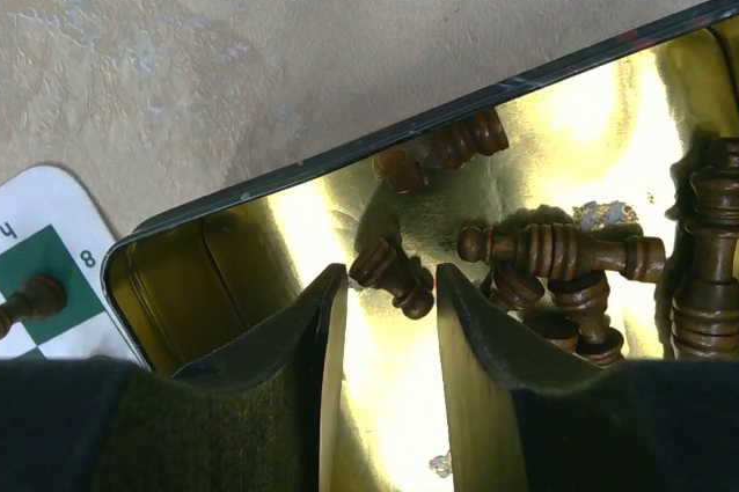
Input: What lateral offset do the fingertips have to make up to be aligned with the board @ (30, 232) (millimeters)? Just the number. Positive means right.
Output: -133
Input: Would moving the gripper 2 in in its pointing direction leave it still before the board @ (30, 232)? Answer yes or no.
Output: No.
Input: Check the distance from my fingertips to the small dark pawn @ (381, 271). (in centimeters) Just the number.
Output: 0.8
